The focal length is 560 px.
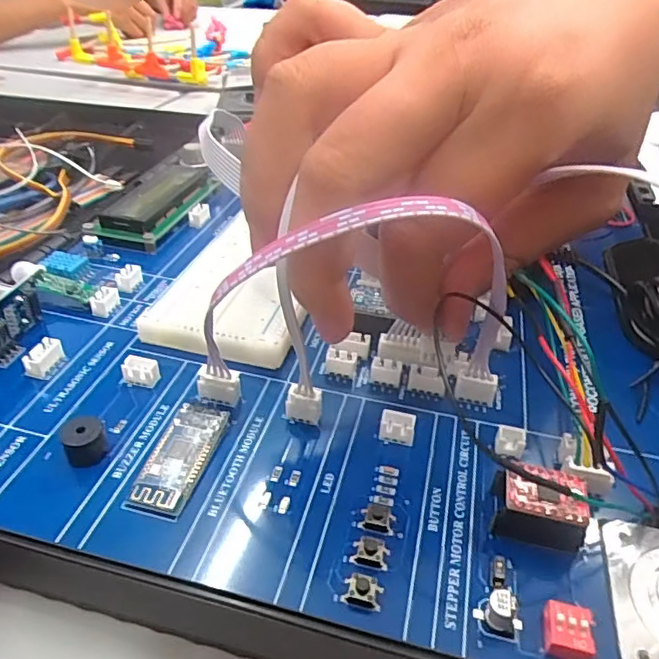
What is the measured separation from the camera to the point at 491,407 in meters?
0.187

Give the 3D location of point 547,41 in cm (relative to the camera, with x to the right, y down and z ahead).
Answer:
(5.1, -6.7, 13.0)

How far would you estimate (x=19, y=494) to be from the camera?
0.153 meters

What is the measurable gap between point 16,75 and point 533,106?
2.292ft

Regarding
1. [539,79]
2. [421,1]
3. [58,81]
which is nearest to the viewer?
[539,79]

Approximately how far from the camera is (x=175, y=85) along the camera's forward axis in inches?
24.65

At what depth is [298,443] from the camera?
0.567ft

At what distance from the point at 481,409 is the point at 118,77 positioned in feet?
2.080

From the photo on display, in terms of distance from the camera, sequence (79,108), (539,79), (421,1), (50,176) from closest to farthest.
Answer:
(539,79)
(50,176)
(79,108)
(421,1)

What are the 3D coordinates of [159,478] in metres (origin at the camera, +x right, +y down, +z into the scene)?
(-0.047, 0.041, 0.155)

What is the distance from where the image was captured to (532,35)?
12.9 cm

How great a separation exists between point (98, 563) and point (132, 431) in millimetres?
43

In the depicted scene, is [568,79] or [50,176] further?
[50,176]

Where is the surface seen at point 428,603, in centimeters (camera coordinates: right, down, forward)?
(2.4, 6.6, 13.4)

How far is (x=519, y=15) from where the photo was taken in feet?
0.434

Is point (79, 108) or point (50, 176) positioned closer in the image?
point (50, 176)

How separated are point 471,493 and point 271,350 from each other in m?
0.081

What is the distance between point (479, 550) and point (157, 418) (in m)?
0.103

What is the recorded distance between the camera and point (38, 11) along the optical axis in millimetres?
799

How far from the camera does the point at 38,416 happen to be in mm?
175

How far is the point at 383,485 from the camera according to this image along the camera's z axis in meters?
0.161

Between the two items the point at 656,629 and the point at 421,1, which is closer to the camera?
the point at 656,629

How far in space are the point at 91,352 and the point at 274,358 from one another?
6.6 cm
